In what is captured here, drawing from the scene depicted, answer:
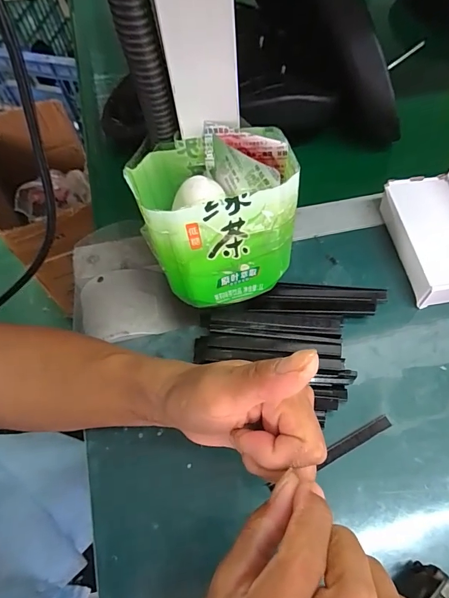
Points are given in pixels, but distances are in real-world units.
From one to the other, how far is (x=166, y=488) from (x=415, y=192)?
36.2cm

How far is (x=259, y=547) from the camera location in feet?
0.50

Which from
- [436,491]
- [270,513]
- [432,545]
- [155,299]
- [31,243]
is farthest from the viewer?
[31,243]

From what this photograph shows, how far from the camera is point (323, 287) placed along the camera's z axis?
1.185 feet

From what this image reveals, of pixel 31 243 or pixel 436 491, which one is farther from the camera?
pixel 31 243

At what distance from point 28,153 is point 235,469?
122.7cm

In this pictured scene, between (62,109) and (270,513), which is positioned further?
(62,109)

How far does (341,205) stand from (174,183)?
193 mm

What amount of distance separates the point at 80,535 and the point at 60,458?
0.09 m

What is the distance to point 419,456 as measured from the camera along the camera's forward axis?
272 mm

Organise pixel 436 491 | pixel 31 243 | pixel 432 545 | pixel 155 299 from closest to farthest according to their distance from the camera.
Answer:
pixel 432 545 < pixel 436 491 < pixel 155 299 < pixel 31 243

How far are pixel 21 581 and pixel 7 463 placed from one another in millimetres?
125

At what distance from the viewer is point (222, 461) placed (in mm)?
280

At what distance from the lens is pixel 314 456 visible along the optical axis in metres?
0.16

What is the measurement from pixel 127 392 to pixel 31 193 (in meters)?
1.07

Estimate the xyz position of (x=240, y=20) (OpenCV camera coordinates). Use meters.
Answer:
(0.029, -0.319, 0.534)

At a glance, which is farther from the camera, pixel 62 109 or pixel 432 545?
pixel 62 109

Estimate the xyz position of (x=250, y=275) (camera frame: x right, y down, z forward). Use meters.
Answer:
(0.023, -0.012, 0.297)

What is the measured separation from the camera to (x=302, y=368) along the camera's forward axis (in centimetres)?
14.8

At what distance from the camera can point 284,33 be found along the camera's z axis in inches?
20.95

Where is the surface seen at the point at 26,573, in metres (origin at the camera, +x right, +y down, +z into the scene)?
(-0.186, 0.269, 0.355)

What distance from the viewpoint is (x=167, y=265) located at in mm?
286

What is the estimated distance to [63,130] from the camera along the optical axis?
125.7 cm
